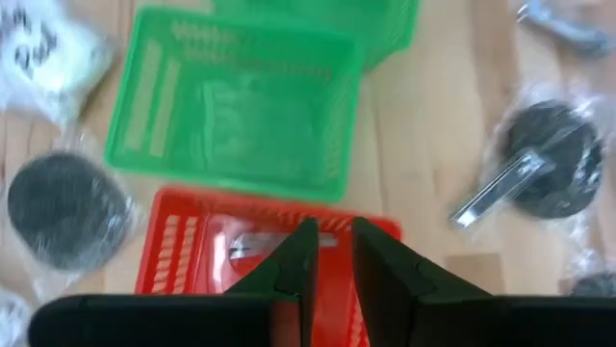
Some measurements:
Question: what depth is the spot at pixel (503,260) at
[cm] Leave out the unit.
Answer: 24.7

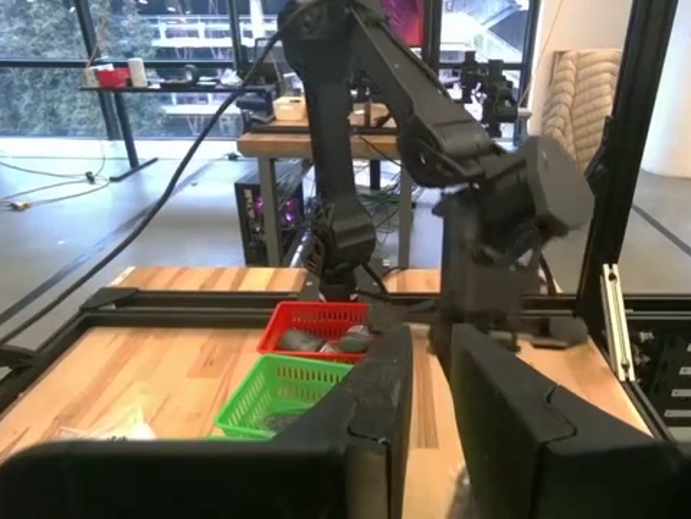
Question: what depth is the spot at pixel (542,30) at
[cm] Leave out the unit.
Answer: 326.9

